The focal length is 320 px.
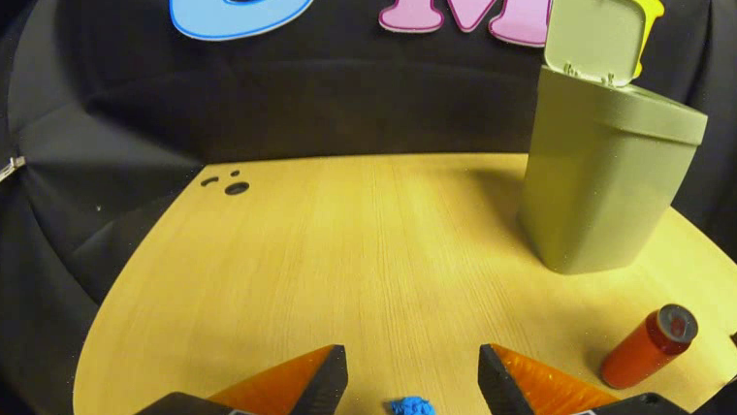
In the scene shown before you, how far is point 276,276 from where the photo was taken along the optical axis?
15.46 inches

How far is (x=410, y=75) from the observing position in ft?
1.708

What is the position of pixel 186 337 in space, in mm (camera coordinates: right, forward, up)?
(-226, 297, -173)

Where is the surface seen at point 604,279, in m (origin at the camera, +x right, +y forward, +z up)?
(0.336, 0.341, -0.120)

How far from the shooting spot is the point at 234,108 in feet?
1.805

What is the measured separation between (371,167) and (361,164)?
1.07 inches

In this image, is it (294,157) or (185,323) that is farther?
(294,157)

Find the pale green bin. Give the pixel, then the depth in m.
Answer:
(611, 175), 0.258 m

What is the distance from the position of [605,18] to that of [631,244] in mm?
405

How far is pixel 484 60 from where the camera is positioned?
1.616ft

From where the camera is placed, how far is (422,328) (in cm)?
31.5

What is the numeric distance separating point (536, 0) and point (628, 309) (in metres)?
0.609

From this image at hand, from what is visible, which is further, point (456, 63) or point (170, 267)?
point (456, 63)

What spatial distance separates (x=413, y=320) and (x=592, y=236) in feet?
0.827

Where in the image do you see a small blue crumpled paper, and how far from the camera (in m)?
(412,411), 0.219 m

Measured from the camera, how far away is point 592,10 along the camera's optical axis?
0.928 feet

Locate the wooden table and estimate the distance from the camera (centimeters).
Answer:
[330, 262], 41.6 centimeters

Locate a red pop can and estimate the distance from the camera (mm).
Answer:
(648, 347), 161 mm

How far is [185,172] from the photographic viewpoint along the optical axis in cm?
65.7

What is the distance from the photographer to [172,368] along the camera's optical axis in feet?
0.839

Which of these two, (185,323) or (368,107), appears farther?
(368,107)
